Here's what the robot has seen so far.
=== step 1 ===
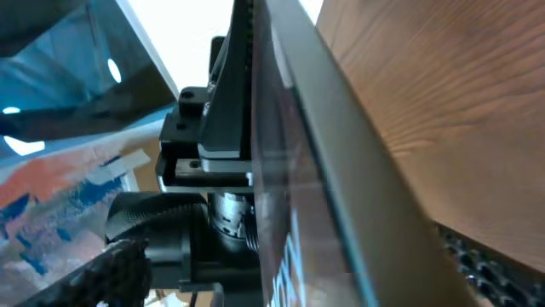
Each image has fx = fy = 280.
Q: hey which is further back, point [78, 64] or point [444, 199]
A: Point [78, 64].
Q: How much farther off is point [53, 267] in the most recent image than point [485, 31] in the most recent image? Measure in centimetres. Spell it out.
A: Forty-nine centimetres.
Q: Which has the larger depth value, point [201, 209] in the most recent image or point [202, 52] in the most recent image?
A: Point [202, 52] in the most recent image.
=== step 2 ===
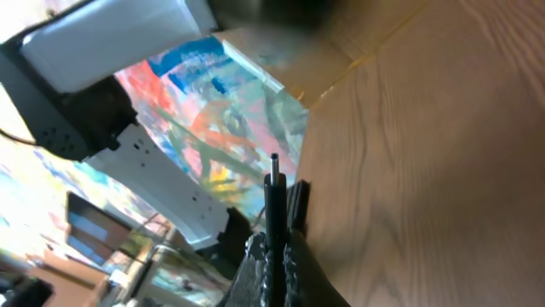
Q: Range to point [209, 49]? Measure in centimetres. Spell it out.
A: Eighty-seven centimetres.
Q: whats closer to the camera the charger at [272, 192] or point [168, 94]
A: The charger at [272, 192].
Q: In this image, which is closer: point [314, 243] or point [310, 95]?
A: Point [314, 243].
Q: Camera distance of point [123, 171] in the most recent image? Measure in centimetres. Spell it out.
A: Thirty-three centimetres.
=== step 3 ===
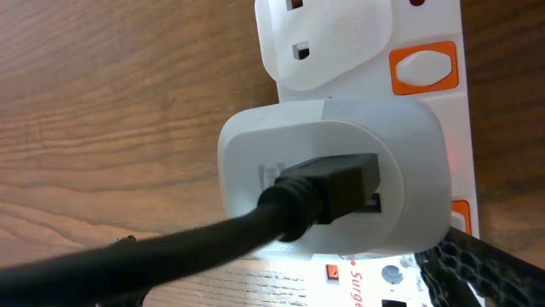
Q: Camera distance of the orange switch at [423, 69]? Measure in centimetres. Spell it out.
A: Nine centimetres.
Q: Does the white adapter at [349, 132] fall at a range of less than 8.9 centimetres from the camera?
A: Yes.
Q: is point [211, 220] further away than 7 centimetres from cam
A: Yes.
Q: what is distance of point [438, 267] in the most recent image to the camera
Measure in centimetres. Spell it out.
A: Eight centimetres.
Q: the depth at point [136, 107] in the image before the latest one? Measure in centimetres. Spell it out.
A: One hundred eleven centimetres.
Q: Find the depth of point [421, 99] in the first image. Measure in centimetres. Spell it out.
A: Thirty-nine centimetres.
